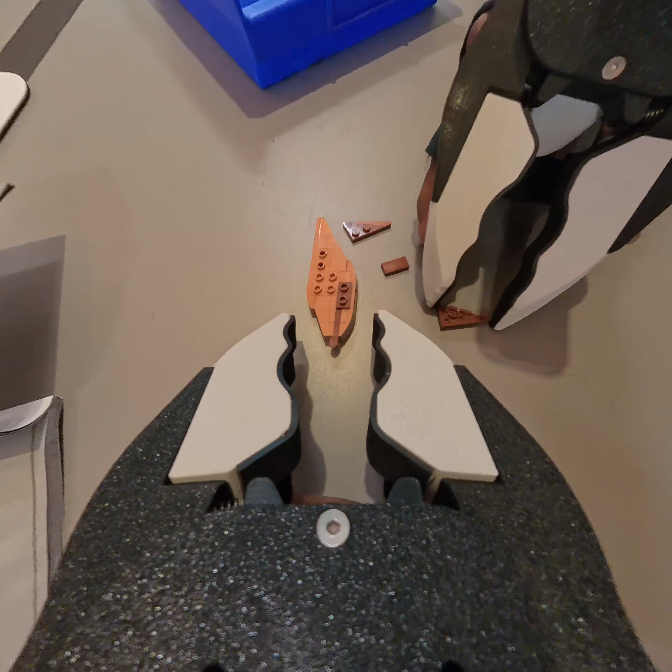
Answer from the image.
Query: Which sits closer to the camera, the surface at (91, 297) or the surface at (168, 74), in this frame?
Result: the surface at (91, 297)
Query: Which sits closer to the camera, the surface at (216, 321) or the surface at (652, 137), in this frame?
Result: the surface at (652, 137)
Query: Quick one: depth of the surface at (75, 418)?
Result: roughly 156 mm
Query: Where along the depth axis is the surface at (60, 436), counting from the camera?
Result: roughly 154 mm
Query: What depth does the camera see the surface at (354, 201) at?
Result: roughly 195 mm
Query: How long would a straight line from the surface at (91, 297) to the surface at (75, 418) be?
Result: roughly 75 mm
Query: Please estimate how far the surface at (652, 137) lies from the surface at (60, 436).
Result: roughly 299 mm
